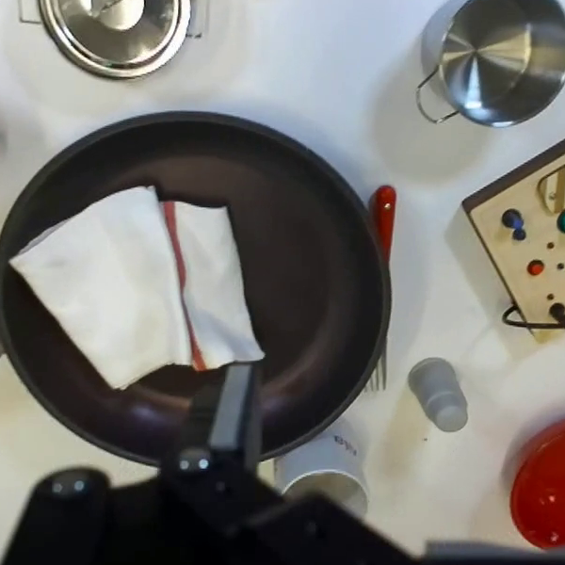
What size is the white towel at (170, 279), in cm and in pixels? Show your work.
True span: about 15.9 cm
Edges: (49, 310), (239, 263)
Span in pixels = sqrt((239 - 49)^2 + (310 - 263)^2) = 196 px
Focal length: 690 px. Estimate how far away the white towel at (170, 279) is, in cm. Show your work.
Distance from the camera = focal length * true span / span in pixels = 690 * 15.9 / 196 = 56.0 cm
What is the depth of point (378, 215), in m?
0.57
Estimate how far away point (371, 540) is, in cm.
9.0
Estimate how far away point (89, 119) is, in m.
0.53
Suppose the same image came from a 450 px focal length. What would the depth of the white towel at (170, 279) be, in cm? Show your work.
Distance from the camera = focal length * true span / span in pixels = 450 * 15.9 / 196 = 36.5 cm
